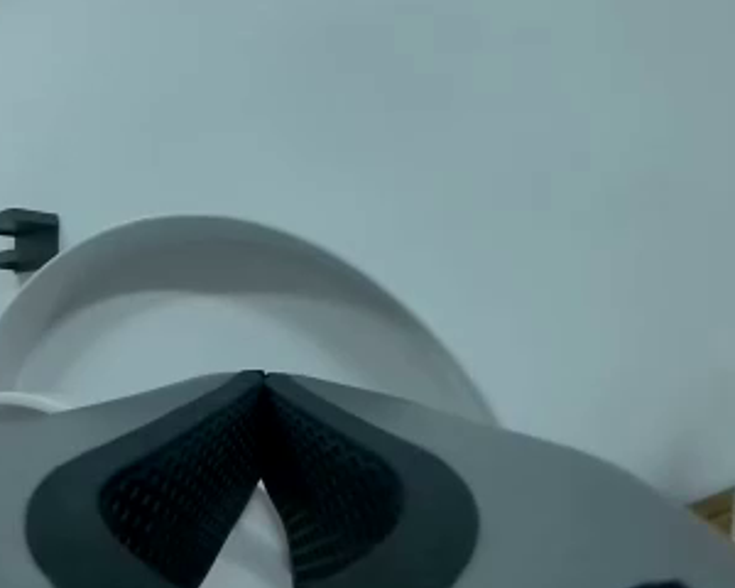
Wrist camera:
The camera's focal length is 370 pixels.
estimated 3D distance, point (576, 109) to point (86, 153)	714 mm.
point (246, 319) → point (525, 60) length	384 mm.
farther from lens, point (109, 241) or point (25, 118)	Point (25, 118).
